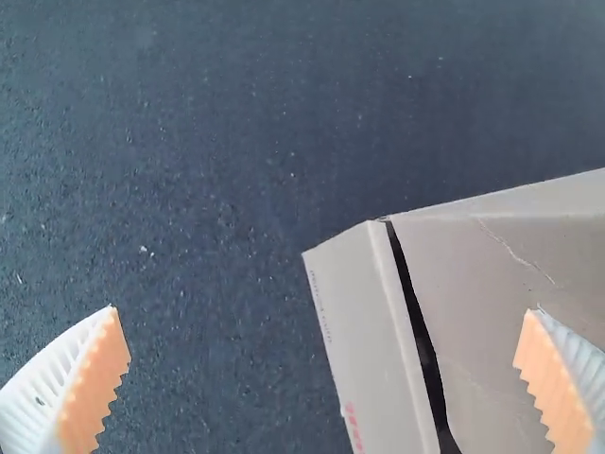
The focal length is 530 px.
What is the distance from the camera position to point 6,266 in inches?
7.85

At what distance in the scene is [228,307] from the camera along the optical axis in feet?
0.749

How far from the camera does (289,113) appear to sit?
252 millimetres

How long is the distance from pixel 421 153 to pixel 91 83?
176 mm

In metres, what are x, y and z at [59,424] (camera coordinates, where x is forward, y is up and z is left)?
(0.083, -0.037, 0.053)

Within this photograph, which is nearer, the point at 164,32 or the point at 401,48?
the point at 164,32

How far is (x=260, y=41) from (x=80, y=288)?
15.3cm

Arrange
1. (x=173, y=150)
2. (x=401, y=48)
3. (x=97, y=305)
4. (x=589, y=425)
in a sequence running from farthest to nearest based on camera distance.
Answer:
1. (x=401, y=48)
2. (x=173, y=150)
3. (x=97, y=305)
4. (x=589, y=425)

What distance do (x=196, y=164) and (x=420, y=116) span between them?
12.1 cm

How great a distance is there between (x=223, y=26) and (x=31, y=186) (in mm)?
129

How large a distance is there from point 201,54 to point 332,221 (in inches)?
4.25

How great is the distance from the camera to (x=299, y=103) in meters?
0.254

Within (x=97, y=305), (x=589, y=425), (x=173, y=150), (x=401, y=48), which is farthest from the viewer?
(x=401, y=48)

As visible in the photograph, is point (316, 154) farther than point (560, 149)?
No

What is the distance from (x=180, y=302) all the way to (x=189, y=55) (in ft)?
0.402

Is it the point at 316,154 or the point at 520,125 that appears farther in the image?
the point at 520,125

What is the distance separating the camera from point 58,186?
0.213 m

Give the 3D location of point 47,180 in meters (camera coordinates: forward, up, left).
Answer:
(0.212, 0.027, 0.131)

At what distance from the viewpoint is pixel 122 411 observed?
20.6cm

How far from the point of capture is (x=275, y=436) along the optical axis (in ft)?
0.736

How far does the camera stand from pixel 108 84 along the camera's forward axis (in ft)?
0.748

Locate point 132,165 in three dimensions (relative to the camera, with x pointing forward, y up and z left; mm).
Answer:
(226, 33, 90)

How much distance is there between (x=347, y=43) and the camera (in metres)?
0.268
